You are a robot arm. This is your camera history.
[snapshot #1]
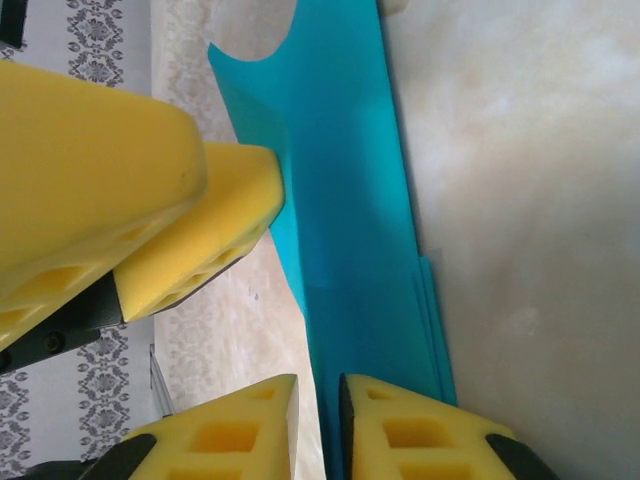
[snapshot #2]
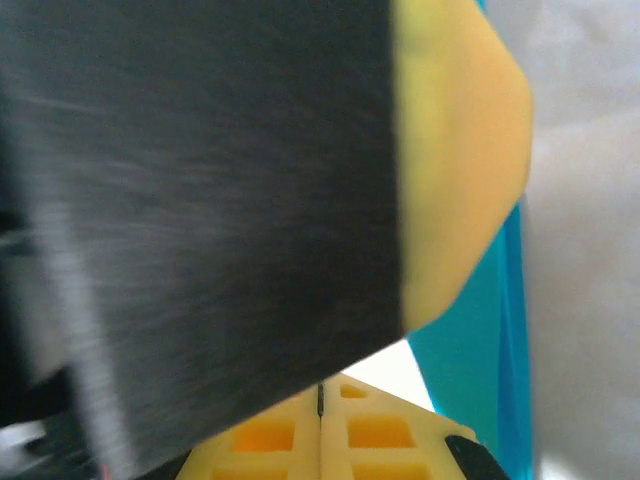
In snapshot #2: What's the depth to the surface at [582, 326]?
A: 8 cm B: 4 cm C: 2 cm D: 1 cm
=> A
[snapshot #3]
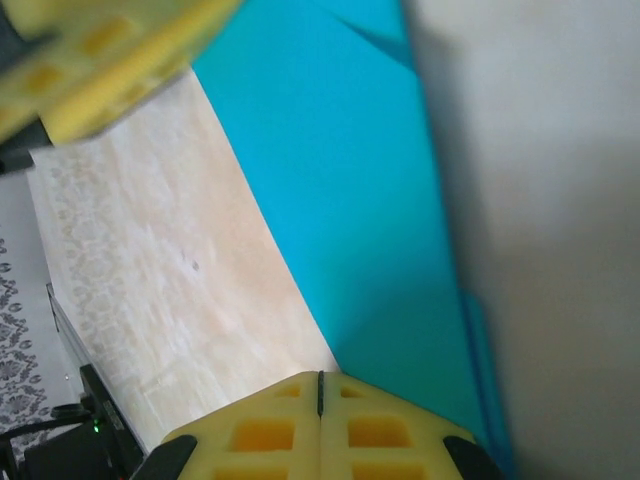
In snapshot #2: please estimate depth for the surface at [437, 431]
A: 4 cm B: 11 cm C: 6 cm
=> C
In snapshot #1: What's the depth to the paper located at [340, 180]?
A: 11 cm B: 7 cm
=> A
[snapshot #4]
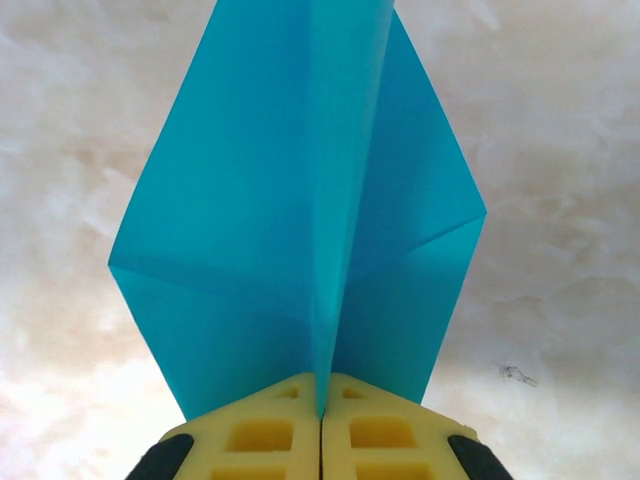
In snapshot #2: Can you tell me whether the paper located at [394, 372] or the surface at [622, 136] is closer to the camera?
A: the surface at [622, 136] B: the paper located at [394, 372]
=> A
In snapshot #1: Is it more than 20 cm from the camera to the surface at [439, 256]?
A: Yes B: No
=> B
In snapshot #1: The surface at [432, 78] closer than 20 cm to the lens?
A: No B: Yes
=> B
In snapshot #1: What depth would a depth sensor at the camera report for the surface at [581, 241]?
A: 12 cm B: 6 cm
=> B
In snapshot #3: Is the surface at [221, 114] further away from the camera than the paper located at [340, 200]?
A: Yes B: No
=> A
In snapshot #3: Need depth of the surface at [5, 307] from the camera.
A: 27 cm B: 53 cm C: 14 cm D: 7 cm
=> B
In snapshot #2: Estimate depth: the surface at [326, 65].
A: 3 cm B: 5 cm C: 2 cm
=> A
